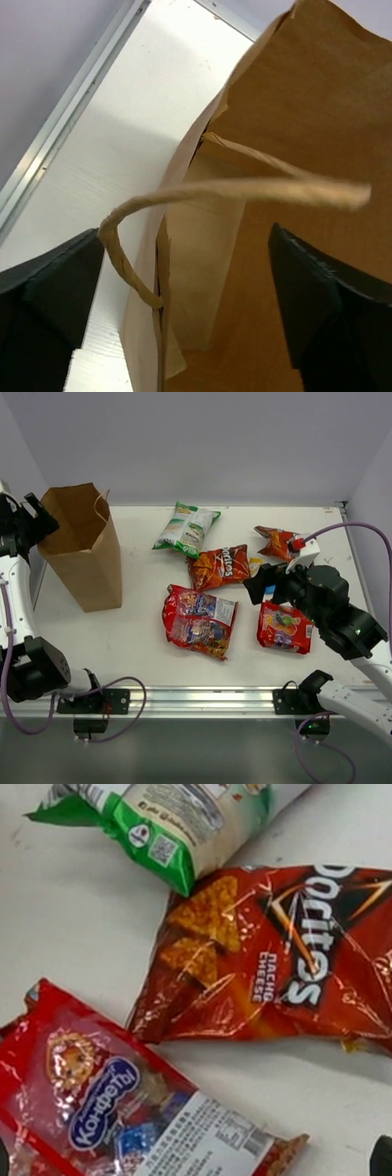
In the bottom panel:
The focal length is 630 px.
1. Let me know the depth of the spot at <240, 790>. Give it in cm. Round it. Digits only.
48
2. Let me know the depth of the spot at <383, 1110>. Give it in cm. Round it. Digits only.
42
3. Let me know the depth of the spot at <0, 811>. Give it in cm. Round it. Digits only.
66
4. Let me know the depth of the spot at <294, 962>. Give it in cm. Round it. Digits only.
43
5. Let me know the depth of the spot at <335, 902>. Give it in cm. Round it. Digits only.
43
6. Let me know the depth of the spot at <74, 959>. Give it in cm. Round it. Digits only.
55
